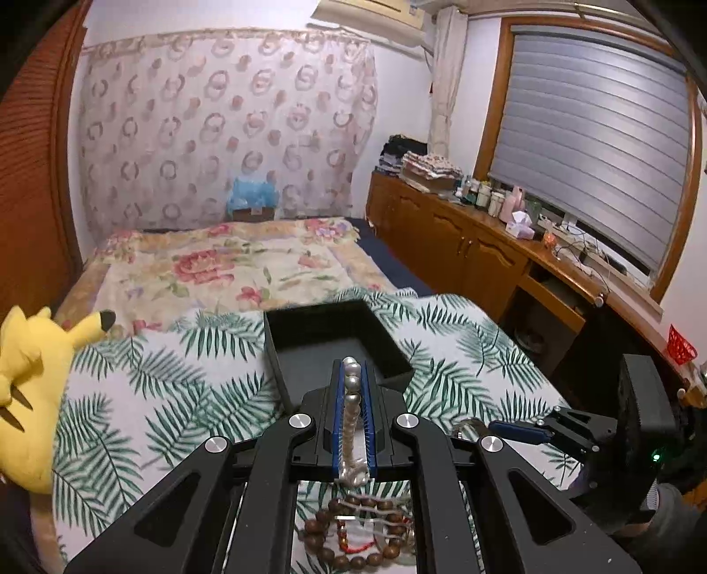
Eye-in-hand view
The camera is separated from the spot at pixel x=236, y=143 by 156cm.
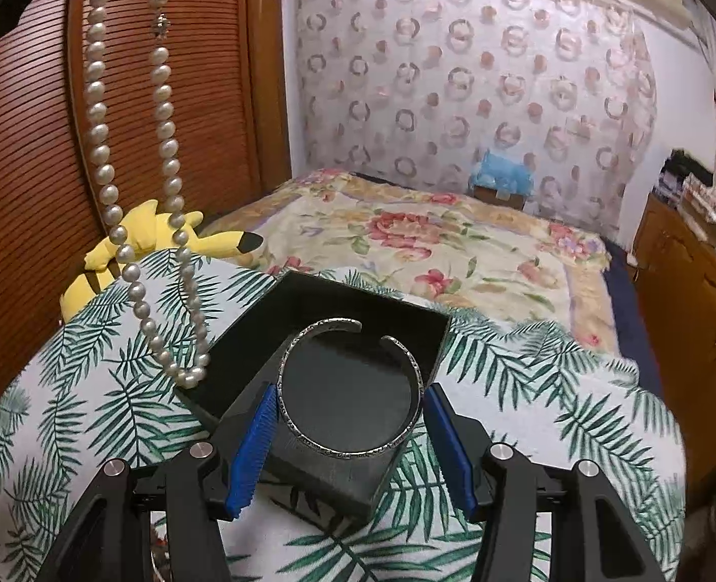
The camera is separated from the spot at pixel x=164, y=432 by 18cm.
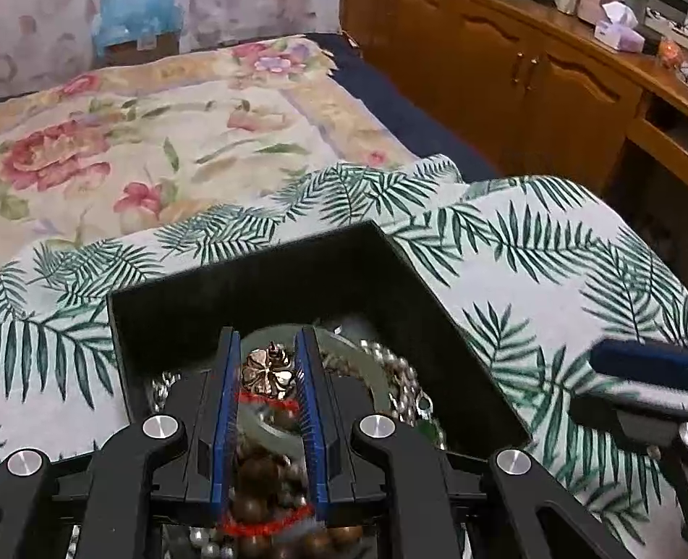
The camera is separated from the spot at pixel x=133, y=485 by 6cm.
